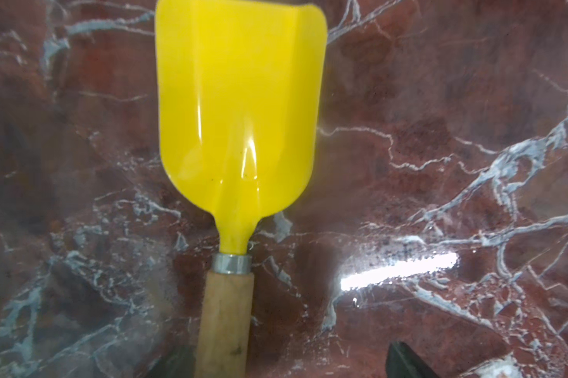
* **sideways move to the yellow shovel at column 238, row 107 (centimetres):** left by 2
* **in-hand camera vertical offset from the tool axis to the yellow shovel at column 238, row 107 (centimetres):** up by 7
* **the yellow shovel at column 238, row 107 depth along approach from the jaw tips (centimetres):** 6
